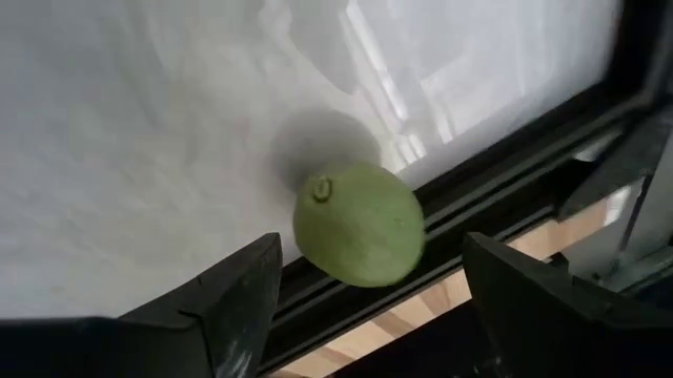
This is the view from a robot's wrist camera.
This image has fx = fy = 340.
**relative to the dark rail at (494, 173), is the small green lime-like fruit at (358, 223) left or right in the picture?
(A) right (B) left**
(B)

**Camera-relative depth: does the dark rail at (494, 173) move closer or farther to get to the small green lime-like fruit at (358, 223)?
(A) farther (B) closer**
(B)

